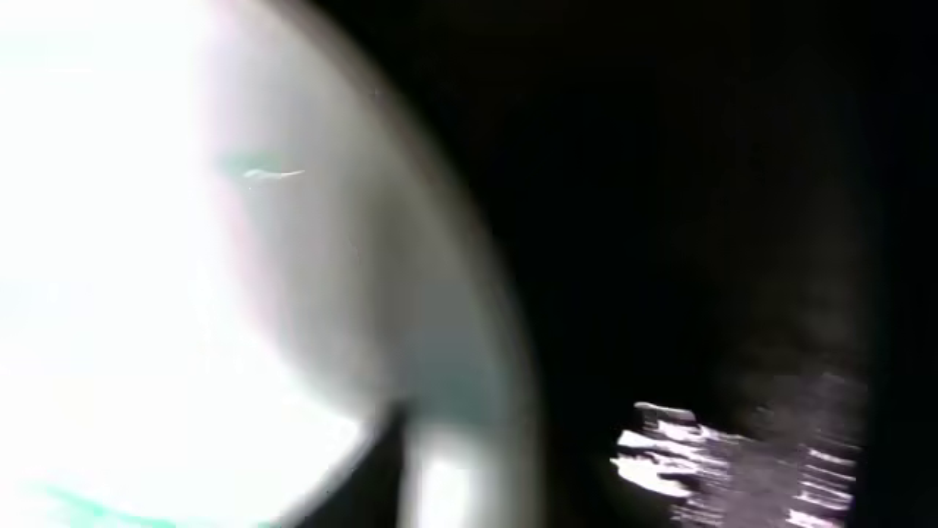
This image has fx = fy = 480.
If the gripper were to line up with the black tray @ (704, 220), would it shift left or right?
right
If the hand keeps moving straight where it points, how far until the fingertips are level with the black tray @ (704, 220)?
0.007m
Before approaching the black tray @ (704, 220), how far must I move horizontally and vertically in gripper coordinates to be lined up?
right 0.042m; up 0.043m
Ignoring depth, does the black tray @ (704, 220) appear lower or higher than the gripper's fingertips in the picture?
higher
